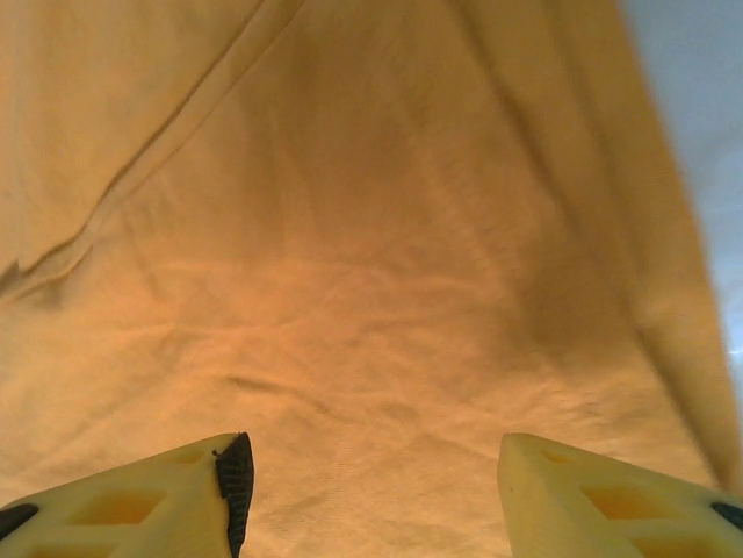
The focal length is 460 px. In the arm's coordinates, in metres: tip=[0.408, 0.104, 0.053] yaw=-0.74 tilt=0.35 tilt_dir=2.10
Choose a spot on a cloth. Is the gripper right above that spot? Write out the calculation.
Cloth: pixel (377, 237)
Spot straight below the gripper: (422, 359)
Offset right in the picture: about -0.013 m
Offset up in the picture: about 0.035 m
Picture right, in the arm's axes = (cos(yaw), sin(yaw)) = (cos(-0.74), sin(-0.74)) = (0.738, -0.674)
Picture up, in the arm's axes = (-sin(yaw), cos(yaw)) = (0.674, 0.738)
Move = offset right * picture right + offset up * picture up = -0.013 * (0.738, -0.674) + 0.035 * (0.674, 0.738) = (0.014, 0.035) m
Goal = tip + move = (0.408, 0.104) + (0.014, 0.035) = (0.422, 0.139) m
Length of the move = sqrt(0.014^2 + 0.035^2) = 0.038 m
Lined up (within 0.02 m)? 0.038 >= 0.02, so no
